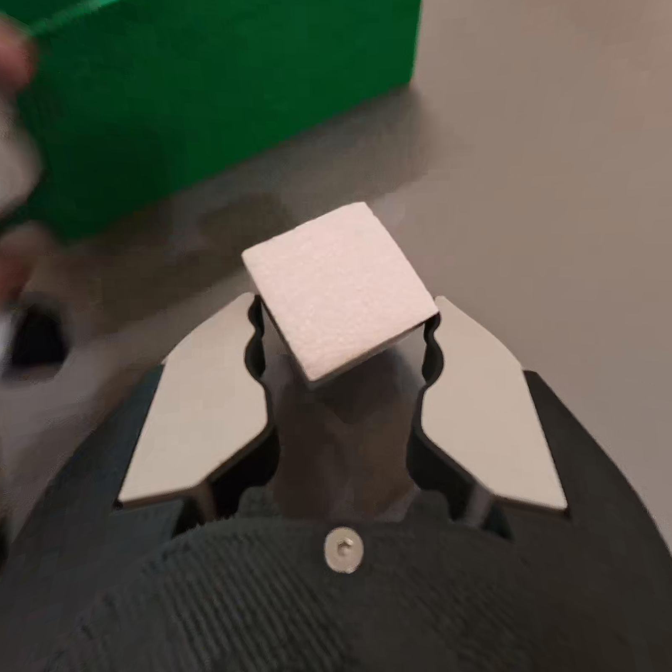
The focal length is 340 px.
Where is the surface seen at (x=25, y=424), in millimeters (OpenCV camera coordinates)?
(-165, 45, 189)

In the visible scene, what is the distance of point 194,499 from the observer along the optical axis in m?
0.064

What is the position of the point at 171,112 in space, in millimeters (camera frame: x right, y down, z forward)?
(-89, -123, 177)

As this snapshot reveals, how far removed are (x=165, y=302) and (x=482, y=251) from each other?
182 mm

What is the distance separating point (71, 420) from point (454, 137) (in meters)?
0.275

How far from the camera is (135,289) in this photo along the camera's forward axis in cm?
20.6

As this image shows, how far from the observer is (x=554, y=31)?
223 mm

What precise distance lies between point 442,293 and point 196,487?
14.5 centimetres

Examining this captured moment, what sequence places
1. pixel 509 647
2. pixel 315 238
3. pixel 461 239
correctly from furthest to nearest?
pixel 461 239 → pixel 315 238 → pixel 509 647

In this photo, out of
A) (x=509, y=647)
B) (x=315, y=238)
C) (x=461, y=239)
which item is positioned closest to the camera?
(x=509, y=647)

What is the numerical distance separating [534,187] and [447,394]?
0.546ft

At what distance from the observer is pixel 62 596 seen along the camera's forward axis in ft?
0.171

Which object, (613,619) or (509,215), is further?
(509,215)

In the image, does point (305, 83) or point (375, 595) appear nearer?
point (375, 595)

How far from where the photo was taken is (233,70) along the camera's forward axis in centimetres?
17.2

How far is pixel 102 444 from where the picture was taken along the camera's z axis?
0.072 metres

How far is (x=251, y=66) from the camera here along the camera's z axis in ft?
0.568

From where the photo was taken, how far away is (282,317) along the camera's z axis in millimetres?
107

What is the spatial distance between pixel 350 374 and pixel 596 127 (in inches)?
8.24

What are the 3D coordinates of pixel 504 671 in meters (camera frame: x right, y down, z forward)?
(0.020, 0.039, 0.042)

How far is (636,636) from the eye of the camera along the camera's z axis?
0.047 m

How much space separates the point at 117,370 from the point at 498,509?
196 millimetres
